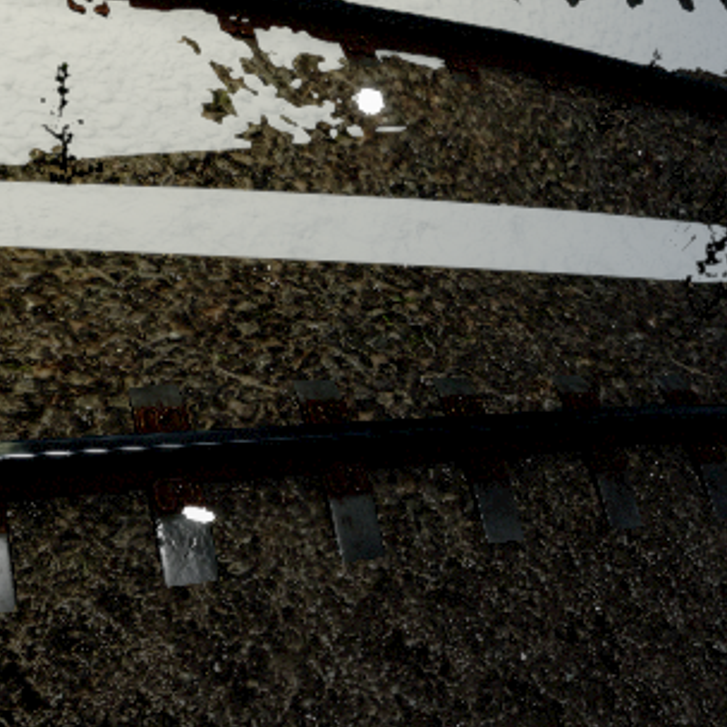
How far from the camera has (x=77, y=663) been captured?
2354 millimetres

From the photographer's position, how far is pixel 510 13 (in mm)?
5811

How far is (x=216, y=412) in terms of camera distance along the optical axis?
121 inches

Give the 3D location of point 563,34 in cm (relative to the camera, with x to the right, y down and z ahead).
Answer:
(147, -230, 595)

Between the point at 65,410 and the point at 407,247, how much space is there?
208 cm

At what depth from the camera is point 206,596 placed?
2608mm

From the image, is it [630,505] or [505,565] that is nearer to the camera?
[505,565]

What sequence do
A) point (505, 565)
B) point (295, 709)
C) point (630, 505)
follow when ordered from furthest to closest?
point (630, 505) → point (505, 565) → point (295, 709)

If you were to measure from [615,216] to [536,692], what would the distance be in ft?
11.2

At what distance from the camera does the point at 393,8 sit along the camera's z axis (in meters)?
5.26

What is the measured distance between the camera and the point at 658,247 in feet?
16.9

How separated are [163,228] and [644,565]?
2.71 meters

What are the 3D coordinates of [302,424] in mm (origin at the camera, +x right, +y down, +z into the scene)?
(-221, 251, 2904)

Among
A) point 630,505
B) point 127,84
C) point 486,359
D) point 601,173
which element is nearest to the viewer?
point 630,505

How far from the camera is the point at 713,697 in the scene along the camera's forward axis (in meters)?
2.99

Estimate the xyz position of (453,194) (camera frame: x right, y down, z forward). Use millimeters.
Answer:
(539, -928, 4648)

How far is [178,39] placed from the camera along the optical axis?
173 inches

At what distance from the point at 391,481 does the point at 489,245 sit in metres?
1.90

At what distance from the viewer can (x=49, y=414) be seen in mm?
2841

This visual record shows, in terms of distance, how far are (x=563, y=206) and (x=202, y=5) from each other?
2318 millimetres

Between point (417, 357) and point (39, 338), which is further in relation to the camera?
point (417, 357)

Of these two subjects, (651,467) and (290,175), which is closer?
(651,467)

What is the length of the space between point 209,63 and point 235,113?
0.32 m
